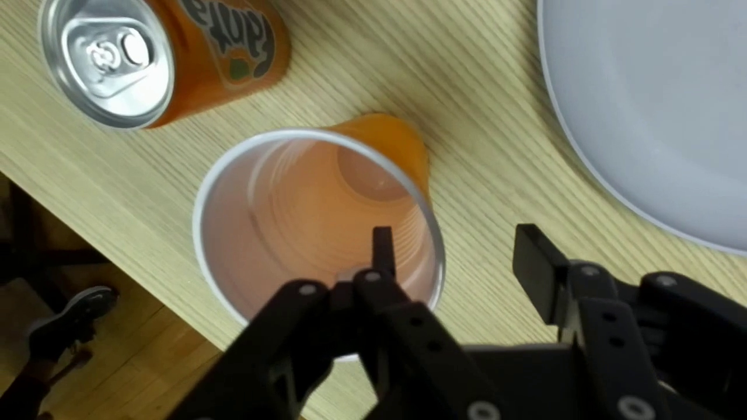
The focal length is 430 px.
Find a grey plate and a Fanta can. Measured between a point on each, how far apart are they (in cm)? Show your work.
Grey plate: at (654, 116), depth ≈ 21.2 cm
Fanta can: at (175, 65), depth ≈ 15.0 cm
Offset in the image plane ≈ 20.9 cm
Depth offset = 21.2 − 15.0 = 6.2 cm
Distance = √(offset in the image plane² + depth offset²) = √(20.9² + 6.2²) = 21.8 cm
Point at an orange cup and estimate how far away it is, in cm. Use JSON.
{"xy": [303, 203], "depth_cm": 21.2}
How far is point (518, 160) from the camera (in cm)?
24.0
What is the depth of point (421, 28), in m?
0.224
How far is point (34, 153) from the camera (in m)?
0.309
